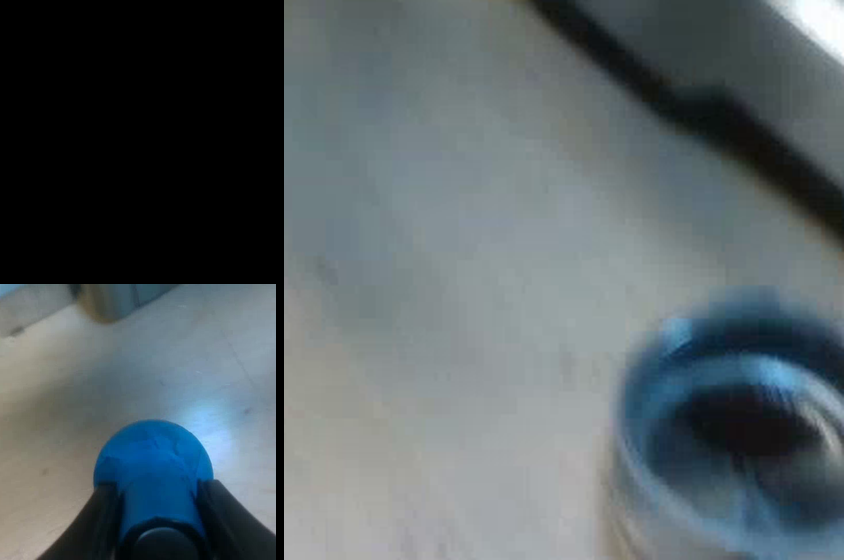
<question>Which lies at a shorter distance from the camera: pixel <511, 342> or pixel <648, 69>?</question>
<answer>pixel <511, 342></answer>
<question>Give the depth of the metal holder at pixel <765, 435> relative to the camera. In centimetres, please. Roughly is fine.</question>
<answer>26</answer>
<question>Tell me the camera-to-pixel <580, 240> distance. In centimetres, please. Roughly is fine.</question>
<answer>31</answer>
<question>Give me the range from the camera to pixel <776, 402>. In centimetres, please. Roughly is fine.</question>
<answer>27</answer>
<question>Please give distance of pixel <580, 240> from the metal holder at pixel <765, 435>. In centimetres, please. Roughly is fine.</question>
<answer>7</answer>
